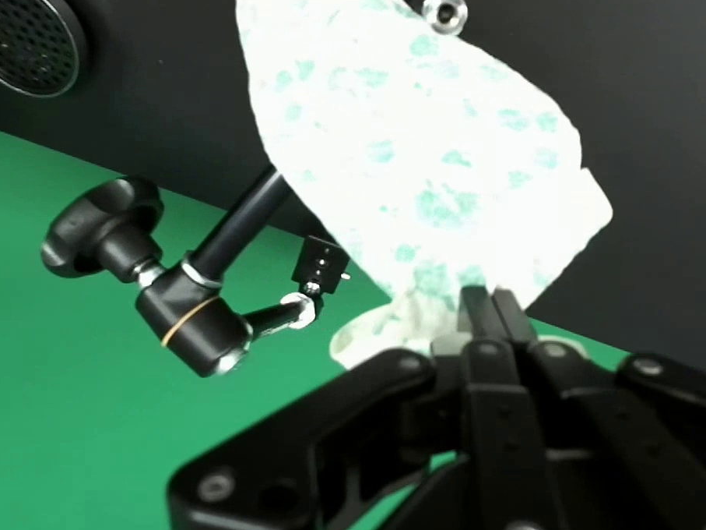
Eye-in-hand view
1. Compute the depth of the white cloth at pixel [431, 159] in camera coordinates. In centimeters, please. Use a full sentence.
The camera sees the white cloth at pixel [431, 159] at a depth of 17.7 centimetres.
2. Depth reading at point [604, 338] in centimeters? Use a full sentence.
Point [604, 338] sits 59.9 centimetres from the camera.
3. Is point [680, 287] or is point [458, 185] the farther one from the camera? Use a full sentence.
In this photo, of point [680, 287] and point [458, 185], the more distant one is point [680, 287].
4. what is distance of point [81, 26] to the camera
In centimeters, please. Use a full sentence.
Point [81, 26] has a depth from the camera of 45.4 centimetres.
5. Who is nearer to the camera, point [286, 459] or point [212, 196]? Use a full sentence.
Of point [286, 459] and point [212, 196], the lower depth value goes to point [286, 459].
6. Point [630, 164] — depth in centimeters? Use a full sentence.
The z-distance from the camera to point [630, 164] is 45.6 centimetres.
